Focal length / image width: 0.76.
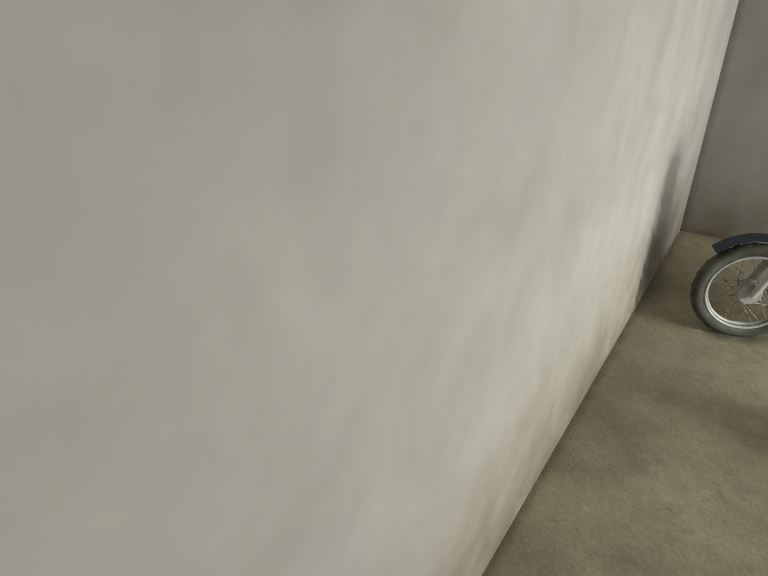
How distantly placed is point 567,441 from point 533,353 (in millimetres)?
966

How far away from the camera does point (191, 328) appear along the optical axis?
0.595 metres

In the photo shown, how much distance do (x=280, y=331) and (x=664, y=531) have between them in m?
2.012

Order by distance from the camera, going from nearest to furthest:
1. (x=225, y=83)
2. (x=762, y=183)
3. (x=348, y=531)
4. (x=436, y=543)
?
(x=225, y=83)
(x=348, y=531)
(x=436, y=543)
(x=762, y=183)

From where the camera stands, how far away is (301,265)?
2.356 feet

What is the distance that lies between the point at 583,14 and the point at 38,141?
127.0cm

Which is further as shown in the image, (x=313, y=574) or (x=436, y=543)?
(x=436, y=543)

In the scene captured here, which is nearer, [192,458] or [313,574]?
[192,458]

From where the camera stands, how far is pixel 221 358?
0.643 m

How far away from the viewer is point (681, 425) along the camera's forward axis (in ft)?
8.683

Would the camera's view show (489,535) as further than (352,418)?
Yes

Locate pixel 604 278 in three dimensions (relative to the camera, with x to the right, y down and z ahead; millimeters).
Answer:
(913, -39, 2445)

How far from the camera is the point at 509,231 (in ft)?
4.313

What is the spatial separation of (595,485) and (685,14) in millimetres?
1935

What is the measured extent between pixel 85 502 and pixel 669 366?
3053mm

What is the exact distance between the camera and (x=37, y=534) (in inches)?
20.02

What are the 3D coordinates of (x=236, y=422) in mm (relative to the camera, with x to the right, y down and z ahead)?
(-173, 158, 693)

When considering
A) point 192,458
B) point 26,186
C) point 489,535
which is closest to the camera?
point 26,186

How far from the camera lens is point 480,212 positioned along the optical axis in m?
1.146

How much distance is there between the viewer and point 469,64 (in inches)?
37.23

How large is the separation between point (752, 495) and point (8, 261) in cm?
265.8

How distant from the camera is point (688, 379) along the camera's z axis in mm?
2943

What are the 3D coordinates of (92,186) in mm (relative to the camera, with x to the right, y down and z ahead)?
(-230, -80, 467)
